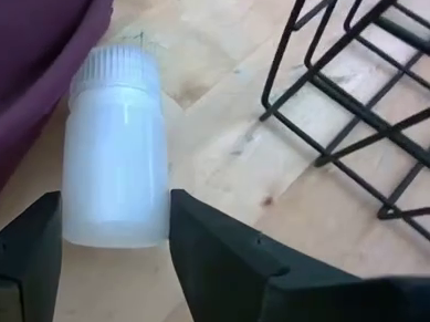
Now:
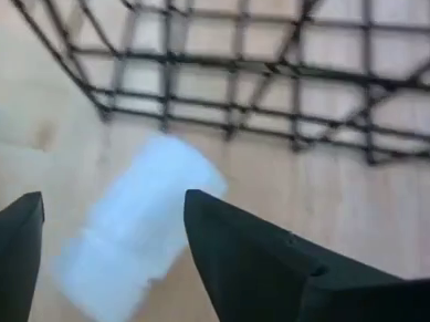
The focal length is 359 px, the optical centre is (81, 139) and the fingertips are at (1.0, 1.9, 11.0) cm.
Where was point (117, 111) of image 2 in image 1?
[278, 117]
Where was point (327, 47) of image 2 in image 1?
out of view
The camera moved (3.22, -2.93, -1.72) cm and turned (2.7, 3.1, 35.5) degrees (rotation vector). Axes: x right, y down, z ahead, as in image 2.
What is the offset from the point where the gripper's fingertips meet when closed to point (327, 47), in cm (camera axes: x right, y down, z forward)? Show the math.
Same point in image 1: out of view, so can't triangulate
Depth by eye ≈ 15.7 cm
Right of the camera ≈ 10.9 cm
Down from the camera ≈ -4.1 cm
From the fingertips = (right, down, depth) − fingertips = (10.9, -4.1, 15.7) − (1.0, 1.9, 11.0) = (9.9, -6.0, 4.7) cm
Is that point where the fingertips would close? no
